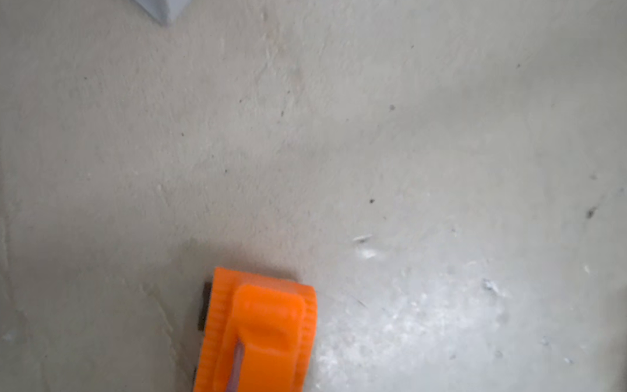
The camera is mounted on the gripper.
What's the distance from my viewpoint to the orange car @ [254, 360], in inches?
approx. 3 inches
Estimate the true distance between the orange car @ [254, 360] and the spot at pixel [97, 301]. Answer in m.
approx. 0.05 metres
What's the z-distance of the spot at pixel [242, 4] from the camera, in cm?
approx. 11 centimetres
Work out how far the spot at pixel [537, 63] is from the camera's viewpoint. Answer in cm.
approx. 14 centimetres
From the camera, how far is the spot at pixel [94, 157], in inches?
approx. 4 inches
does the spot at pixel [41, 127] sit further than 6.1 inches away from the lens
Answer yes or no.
no
